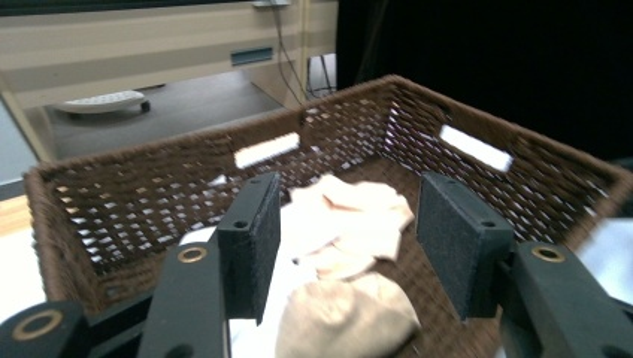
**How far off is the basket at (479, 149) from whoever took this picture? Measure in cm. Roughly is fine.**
36 centimeters

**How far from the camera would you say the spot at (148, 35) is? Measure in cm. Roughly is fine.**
126 centimeters

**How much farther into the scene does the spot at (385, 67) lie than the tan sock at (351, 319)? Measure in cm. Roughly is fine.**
136 centimeters

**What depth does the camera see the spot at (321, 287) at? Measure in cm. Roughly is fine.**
24 centimeters

